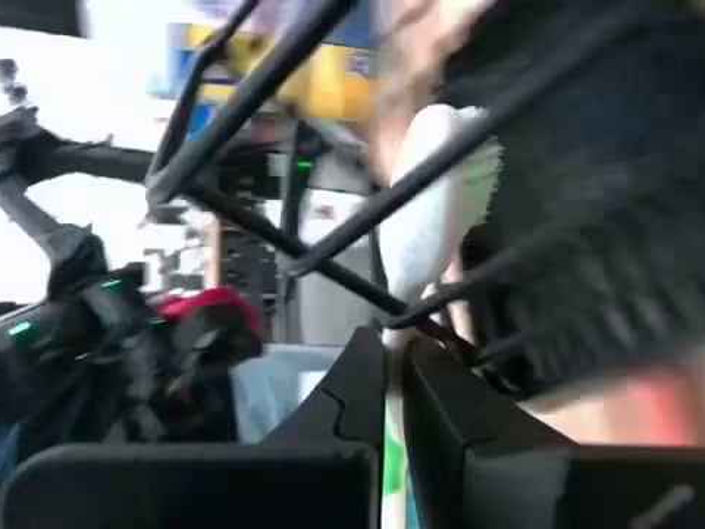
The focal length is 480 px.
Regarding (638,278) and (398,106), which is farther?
(398,106)

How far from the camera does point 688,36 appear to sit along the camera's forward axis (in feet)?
0.446

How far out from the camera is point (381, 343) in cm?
9.5

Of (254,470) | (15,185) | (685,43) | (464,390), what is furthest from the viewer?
(15,185)

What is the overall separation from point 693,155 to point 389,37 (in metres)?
0.272

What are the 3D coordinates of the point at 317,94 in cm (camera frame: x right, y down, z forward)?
(-2.6, -12.9, 36.2)

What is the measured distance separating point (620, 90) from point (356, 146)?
1.004 ft

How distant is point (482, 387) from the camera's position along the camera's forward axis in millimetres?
75

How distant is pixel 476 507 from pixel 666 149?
13.1 cm

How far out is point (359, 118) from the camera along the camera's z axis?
1.275 ft

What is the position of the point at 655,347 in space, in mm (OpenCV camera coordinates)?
(93, 25, 146)

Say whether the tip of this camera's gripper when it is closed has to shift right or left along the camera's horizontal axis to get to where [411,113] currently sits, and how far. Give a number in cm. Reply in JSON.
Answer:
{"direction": "right", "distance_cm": 3.2}

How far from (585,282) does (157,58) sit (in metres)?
0.302

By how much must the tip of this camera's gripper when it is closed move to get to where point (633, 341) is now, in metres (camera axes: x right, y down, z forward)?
(0.082, 0.006, 0.045)

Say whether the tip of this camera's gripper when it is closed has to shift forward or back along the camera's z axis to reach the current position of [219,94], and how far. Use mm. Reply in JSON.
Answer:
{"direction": "forward", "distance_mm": 237}

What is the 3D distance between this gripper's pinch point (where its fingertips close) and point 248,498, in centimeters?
7.6

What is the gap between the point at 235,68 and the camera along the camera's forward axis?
338 millimetres

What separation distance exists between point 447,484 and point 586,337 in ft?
0.422

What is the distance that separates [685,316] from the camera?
137 millimetres

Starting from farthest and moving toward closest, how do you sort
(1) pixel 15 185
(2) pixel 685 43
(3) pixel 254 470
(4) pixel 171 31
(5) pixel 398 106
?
(1) pixel 15 185, (5) pixel 398 106, (4) pixel 171 31, (2) pixel 685 43, (3) pixel 254 470

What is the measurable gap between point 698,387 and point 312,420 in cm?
12.4

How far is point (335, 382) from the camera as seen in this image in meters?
0.077

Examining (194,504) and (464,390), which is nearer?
(194,504)

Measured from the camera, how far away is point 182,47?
0.323 metres

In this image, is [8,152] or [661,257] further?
[8,152]

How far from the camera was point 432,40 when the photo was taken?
0.307 metres

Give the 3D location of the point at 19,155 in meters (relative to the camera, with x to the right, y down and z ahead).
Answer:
(-0.372, -0.122, 0.525)
